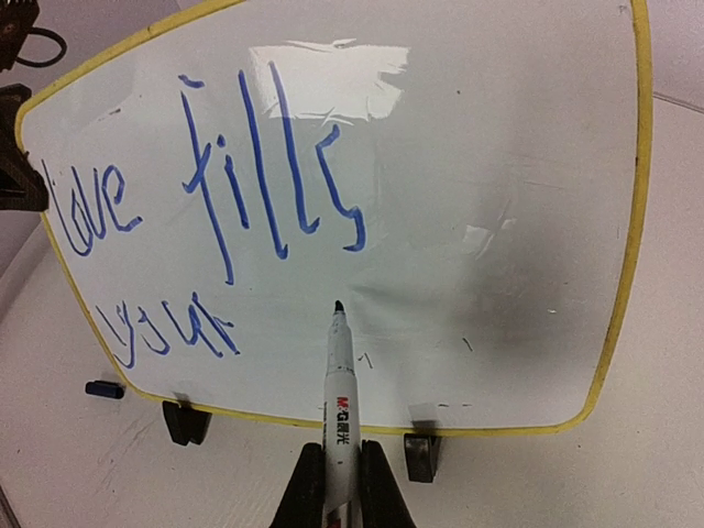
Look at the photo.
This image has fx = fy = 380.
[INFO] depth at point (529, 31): 9 centimeters
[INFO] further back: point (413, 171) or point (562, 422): point (562, 422)
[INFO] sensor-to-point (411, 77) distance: 11 centimeters
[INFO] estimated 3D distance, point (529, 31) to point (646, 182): 7 centimeters
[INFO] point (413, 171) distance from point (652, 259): 22 centimeters
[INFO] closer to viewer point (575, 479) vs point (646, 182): point (646, 182)
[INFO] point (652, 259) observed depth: 21 centimeters
